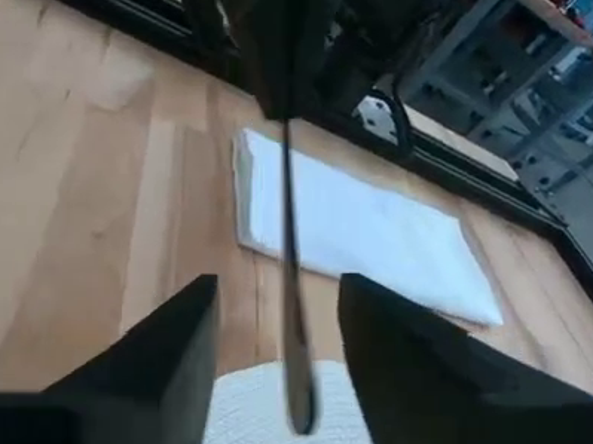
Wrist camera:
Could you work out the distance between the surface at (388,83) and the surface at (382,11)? Roughly 82 mm.
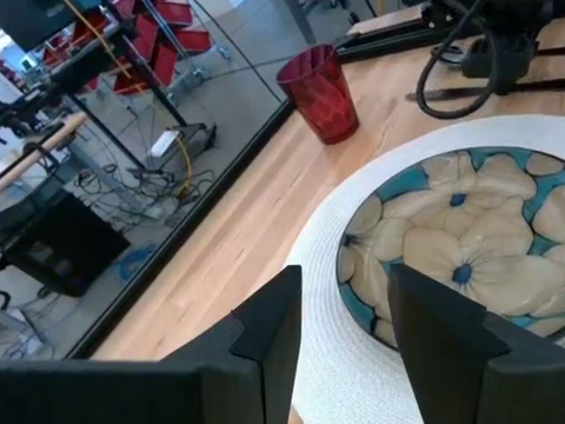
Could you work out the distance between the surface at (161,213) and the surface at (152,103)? Roughly 1555 mm.
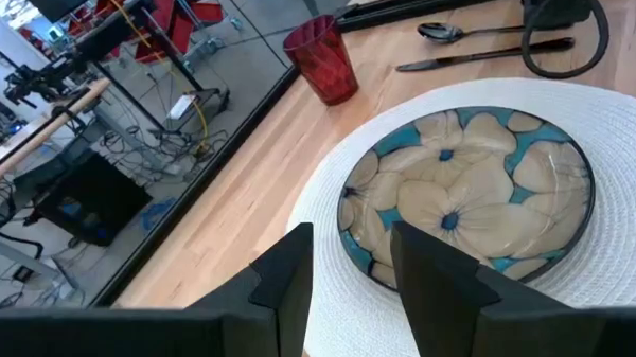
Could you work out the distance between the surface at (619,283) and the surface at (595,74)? Roughly 232 mm.
